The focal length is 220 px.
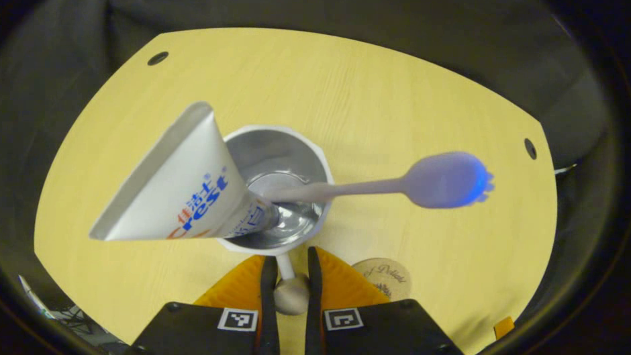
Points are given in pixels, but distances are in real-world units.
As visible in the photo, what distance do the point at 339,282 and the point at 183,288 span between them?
0.206m

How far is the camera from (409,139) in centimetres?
28.0

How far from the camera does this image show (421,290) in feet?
0.688

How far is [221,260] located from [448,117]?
16.14 inches

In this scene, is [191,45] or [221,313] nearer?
[221,313]

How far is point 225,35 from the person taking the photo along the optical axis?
373 millimetres

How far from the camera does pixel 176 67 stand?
1.082 ft

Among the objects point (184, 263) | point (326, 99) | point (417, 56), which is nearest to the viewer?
point (184, 263)

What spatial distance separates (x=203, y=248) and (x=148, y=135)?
22.5 centimetres

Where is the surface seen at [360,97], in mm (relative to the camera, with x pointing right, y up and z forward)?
(72, 136, 303)

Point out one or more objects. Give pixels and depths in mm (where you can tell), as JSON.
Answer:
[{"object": "desktop", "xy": [399, 92], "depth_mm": 314}, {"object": "coaster", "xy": [384, 278], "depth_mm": 216}, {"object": "toothpaste", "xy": [178, 189]}]

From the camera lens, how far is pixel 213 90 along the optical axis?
0.300m

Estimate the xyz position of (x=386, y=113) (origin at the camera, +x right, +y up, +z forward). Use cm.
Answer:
(10.8, 10.6, 29.4)

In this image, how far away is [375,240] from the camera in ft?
0.760

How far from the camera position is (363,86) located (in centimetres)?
31.3

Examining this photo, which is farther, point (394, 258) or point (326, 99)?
point (326, 99)

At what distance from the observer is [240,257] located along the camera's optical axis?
0.212 m

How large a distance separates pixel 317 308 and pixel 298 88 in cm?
31.4
